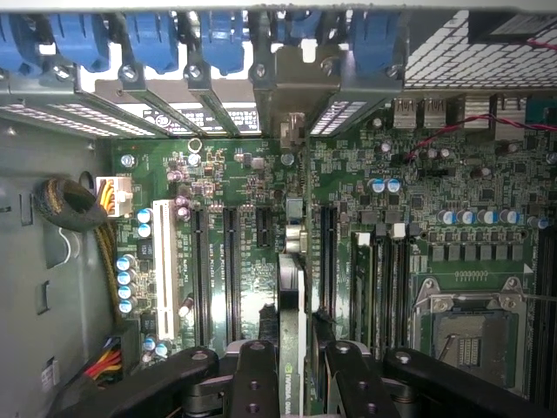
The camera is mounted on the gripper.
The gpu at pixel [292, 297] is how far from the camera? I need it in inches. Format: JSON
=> {"value_in": 5.1}
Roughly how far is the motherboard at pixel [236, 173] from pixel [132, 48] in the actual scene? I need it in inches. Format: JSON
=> {"value_in": 4.9}
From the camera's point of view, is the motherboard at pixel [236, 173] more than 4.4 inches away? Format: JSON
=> {"value": true}
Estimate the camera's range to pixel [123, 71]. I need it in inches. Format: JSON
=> {"value_in": 4.1}
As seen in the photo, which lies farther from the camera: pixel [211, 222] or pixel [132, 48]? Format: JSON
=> {"value": "pixel [211, 222]"}
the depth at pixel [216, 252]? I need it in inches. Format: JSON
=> {"value_in": 8.6}
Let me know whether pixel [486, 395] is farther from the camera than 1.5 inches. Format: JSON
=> {"value": true}
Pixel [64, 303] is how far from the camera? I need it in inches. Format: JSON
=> {"value_in": 7.0}
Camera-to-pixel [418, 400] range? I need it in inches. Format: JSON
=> {"value_in": 3.5}
